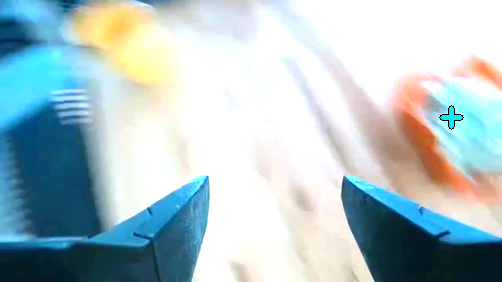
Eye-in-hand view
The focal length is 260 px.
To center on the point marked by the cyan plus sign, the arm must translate right.
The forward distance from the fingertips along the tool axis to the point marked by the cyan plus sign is 0.170 metres.
